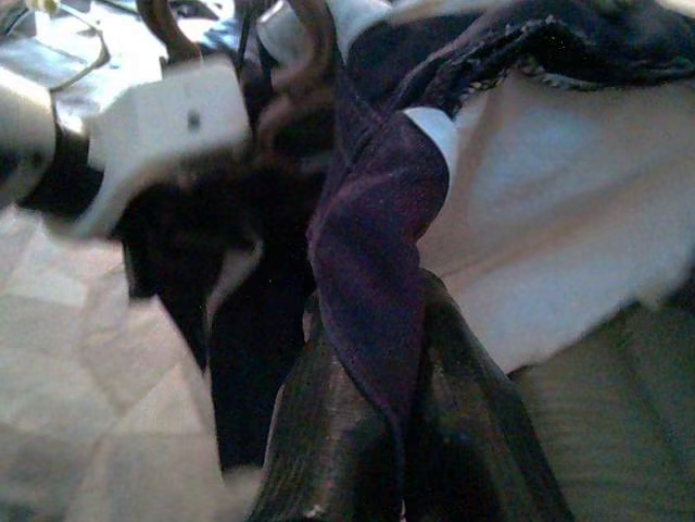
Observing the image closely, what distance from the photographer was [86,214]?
18.7 centimetres

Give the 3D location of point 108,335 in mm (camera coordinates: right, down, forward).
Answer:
(-489, 167, 900)

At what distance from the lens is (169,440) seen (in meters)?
0.796

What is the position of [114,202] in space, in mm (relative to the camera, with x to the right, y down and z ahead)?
(-95, -21, 180)

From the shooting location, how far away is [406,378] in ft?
0.196

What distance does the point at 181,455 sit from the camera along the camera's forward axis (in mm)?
786

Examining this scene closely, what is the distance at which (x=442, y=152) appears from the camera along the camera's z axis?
7.4 cm

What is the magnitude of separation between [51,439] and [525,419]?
946mm

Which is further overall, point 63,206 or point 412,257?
point 63,206

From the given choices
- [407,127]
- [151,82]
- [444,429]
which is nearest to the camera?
[444,429]

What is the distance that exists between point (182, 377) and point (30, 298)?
1.222 feet

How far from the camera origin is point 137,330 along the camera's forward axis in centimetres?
91.9

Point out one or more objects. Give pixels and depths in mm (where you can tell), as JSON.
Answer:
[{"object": "cloth", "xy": [375, 250], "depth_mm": 64}, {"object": "brown curved hanger hook", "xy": [313, 49]}]

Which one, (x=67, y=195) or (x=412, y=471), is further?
(x=67, y=195)

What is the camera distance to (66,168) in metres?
0.179

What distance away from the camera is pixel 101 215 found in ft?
0.603
